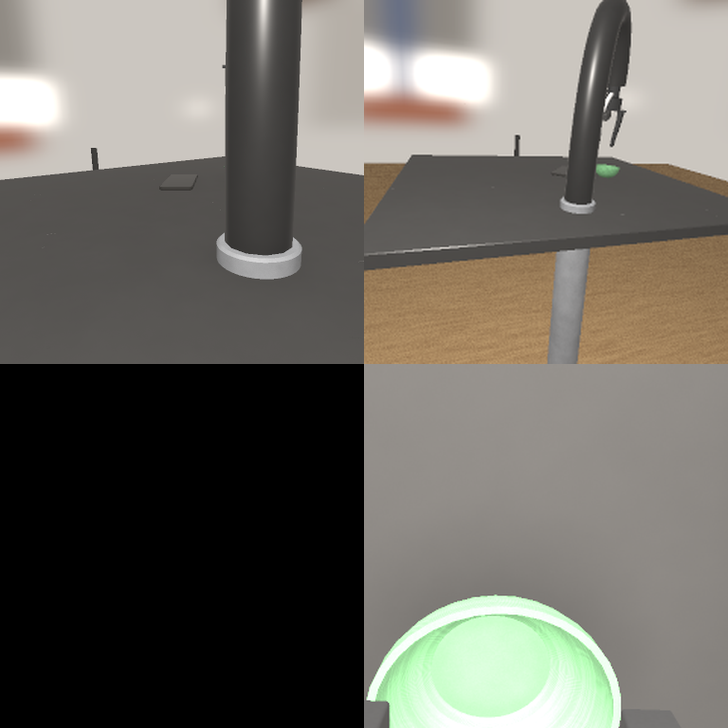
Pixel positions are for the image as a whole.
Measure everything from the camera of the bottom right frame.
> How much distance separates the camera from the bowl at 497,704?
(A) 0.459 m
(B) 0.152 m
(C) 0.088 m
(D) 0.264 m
(D) 0.264 m
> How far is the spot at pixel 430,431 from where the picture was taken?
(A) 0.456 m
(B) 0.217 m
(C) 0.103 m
(B) 0.217 m
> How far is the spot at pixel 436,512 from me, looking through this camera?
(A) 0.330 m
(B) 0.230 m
(B) 0.230 m
